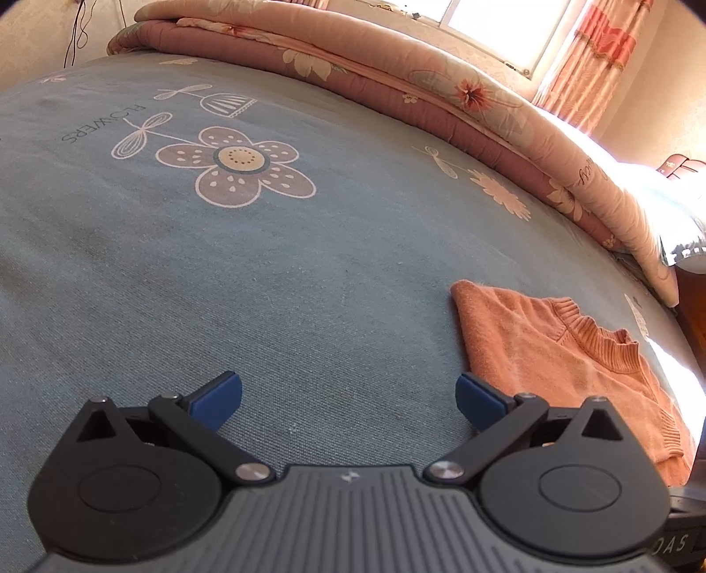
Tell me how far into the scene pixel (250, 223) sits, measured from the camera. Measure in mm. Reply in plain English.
The z-distance from the camera to pixel (250, 223) is 256 mm.
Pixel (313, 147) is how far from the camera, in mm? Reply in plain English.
From the viewpoint of this photo, pixel (313, 147) is 396 mm away.
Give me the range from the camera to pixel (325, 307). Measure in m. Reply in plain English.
Pixel (325, 307) has a depth from the camera of 0.223 m.
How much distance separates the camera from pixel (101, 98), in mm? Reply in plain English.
The estimated depth of pixel (101, 98) from the camera is 337 mm.
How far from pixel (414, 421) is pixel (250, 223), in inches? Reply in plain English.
Measured point to point, pixel (250, 223) and pixel (414, 421) are 7.6 in apart.
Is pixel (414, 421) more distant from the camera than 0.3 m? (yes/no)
No
